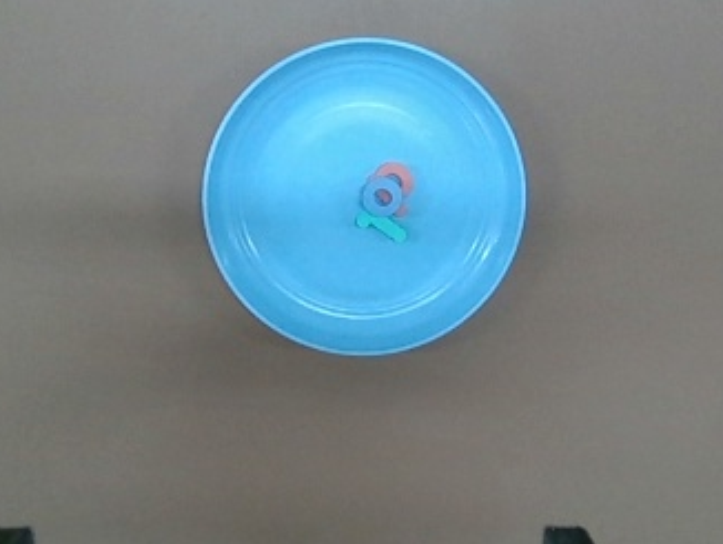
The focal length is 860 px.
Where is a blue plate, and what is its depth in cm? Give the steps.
Pixel: (367, 178)
Edges: (202, 196), (524, 196)
Apparent span = 524 - 202 = 322 px
Physical span ≈ 19.7 cm
Depth = focal length × physical span / apparent span = 860 × 19.7 / 322 = 52.6 cm
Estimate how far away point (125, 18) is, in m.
0.523
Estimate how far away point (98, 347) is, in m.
0.568
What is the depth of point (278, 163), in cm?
54.0
